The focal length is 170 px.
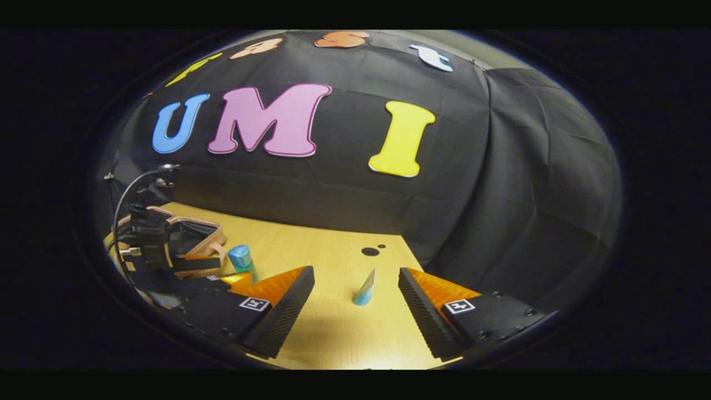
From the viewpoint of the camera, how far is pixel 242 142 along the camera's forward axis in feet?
1.240

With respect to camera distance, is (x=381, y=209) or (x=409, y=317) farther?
(x=381, y=209)

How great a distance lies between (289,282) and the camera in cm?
10.7

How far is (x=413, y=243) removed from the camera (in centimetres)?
68.8

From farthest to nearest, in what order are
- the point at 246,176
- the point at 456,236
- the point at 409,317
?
the point at 456,236 → the point at 246,176 → the point at 409,317

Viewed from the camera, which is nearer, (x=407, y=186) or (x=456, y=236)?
(x=407, y=186)

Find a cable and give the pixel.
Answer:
(119, 210)

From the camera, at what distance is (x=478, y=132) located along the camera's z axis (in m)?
0.437

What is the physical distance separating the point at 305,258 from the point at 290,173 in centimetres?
28.4

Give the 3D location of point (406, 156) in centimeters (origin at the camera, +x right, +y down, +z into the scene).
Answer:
(15.7, -20.2, 48.1)

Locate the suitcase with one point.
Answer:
(191, 244)

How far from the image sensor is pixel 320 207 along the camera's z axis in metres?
0.551

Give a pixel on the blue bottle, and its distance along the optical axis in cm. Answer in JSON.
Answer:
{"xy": [242, 261], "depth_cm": 22.5}

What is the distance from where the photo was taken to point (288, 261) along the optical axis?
14.95 inches

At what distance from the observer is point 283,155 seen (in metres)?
0.433

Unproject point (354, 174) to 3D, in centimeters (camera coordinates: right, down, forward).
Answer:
(-0.5, -13.2, 49.9)

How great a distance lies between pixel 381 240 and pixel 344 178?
0.273 meters

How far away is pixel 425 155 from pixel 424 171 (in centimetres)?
6.2

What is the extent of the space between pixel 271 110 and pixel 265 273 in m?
0.496

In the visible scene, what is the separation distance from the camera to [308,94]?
336mm
